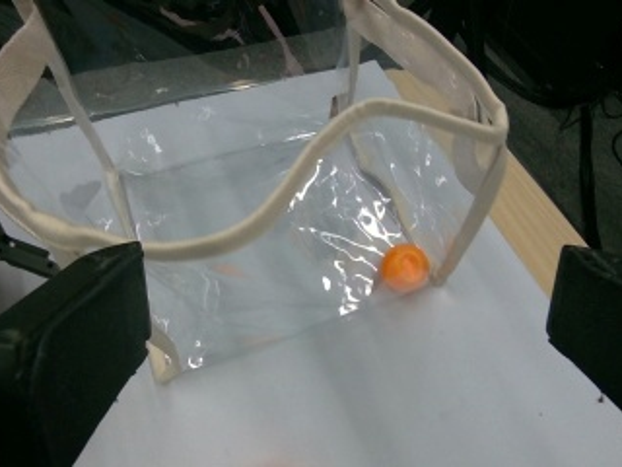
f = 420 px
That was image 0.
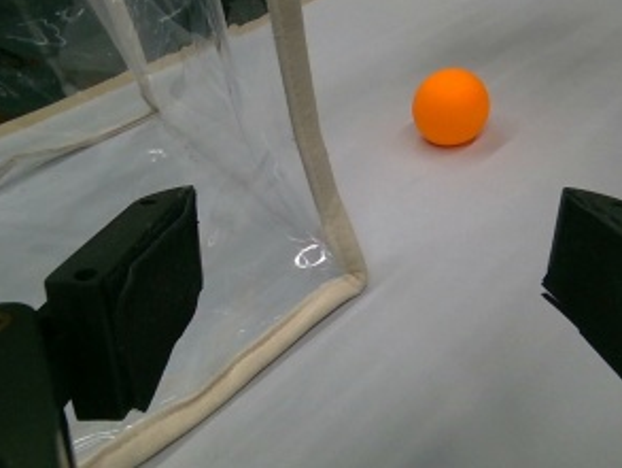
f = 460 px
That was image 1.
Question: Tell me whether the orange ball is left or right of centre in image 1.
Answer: Right

